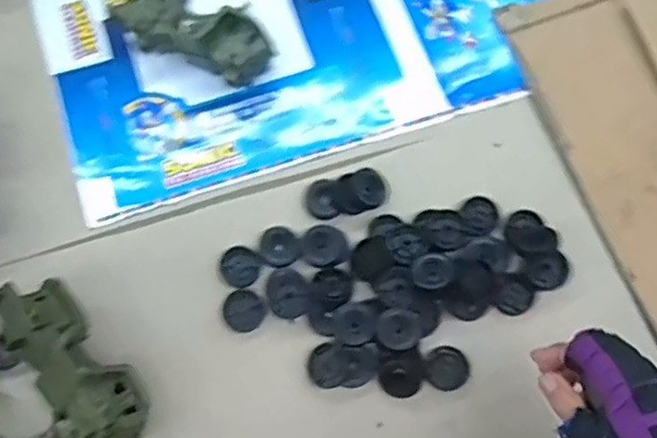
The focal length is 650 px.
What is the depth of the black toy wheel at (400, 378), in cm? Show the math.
Edges: (377, 378), (422, 378)
Physical size ≈ 4.3 cm
Size in pixels = 422 - 377 = 45 px
Distance = focal length × physical size / size in pixels = 650 × 4.3 / 45 = 62.1 cm
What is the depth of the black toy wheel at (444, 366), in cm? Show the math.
Edges: (423, 368), (470, 368)
Physical size ≈ 4.7 cm
Size in pixels = 470 - 423 = 47 px
Distance = focal length × physical size / size in pixels = 650 × 4.7 / 47 = 65.0 cm
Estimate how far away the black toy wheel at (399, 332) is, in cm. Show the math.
Edges: (375, 329), (422, 329)
Physical size ≈ 4.6 cm
Size in pixels = 422 - 375 = 47 px
Distance = focal length × physical size / size in pixels = 650 × 4.6 / 47 = 63.6 cm
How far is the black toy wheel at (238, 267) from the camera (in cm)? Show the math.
Edges: (218, 267), (262, 267)
Physical size ≈ 4.5 cm
Size in pixels = 262 - 218 = 44 px
Distance = focal length × physical size / size in pixels = 650 × 4.5 / 44 = 66.5 cm
